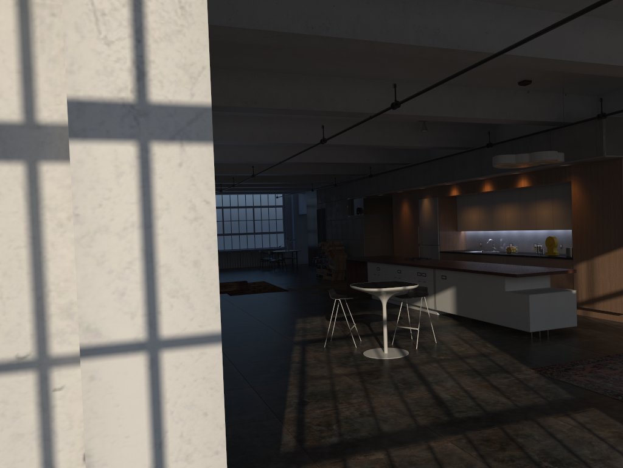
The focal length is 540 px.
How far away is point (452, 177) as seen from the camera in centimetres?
1242

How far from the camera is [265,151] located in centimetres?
1352

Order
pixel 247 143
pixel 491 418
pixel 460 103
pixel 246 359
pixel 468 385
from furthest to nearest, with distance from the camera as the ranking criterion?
pixel 247 143
pixel 460 103
pixel 246 359
pixel 468 385
pixel 491 418

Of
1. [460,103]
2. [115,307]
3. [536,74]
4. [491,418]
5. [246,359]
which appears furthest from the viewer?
[460,103]

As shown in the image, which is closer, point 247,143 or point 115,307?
point 115,307

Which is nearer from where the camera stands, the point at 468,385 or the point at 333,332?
the point at 468,385

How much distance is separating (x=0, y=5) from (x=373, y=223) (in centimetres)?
1592

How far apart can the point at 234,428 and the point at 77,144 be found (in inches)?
148

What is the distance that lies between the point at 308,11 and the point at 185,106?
3572 mm

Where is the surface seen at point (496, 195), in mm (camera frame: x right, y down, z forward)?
(3795, -1179, 12599)

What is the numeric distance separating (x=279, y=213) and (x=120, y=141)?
25.9m

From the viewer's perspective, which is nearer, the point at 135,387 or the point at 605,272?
the point at 135,387

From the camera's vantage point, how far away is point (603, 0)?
3990 mm

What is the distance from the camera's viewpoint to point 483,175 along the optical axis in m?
11.4

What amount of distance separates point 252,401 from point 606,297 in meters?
6.60

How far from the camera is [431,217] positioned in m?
14.2

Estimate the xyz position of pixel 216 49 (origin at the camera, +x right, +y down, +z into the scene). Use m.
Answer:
(-1.45, -2.39, 6.58)

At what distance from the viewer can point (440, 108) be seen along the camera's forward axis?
340 inches

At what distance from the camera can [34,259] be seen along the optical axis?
1618 mm

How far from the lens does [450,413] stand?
16.2 ft

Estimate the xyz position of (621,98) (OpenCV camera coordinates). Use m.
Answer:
(4.99, -2.56, 9.36)

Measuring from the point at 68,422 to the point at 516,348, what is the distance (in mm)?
6661

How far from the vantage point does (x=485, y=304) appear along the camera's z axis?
8864 millimetres
